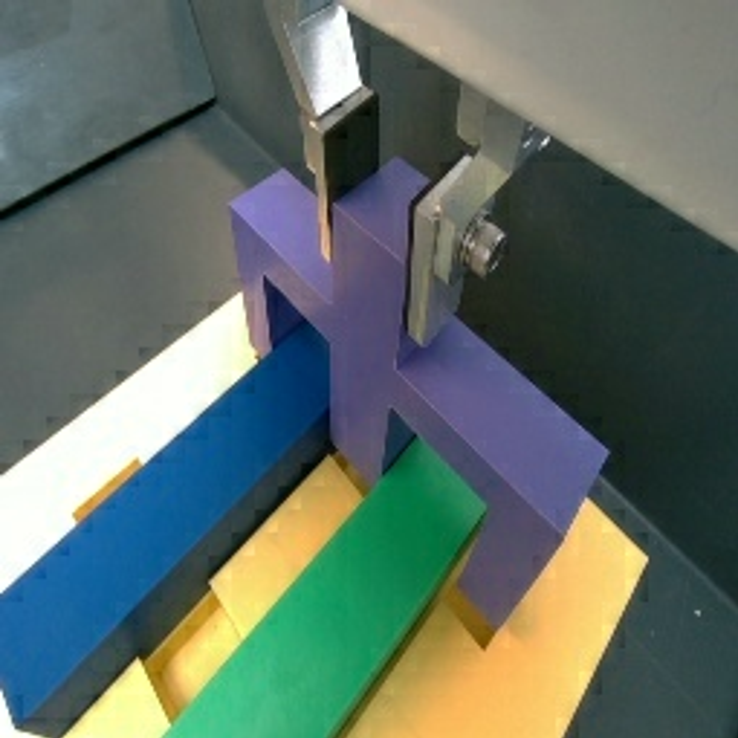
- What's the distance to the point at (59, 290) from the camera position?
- 333mm
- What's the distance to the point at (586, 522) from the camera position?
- 215mm
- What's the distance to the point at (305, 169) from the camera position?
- 393mm
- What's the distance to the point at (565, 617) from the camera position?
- 194mm
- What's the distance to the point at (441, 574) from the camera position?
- 174mm
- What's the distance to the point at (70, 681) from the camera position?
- 153mm
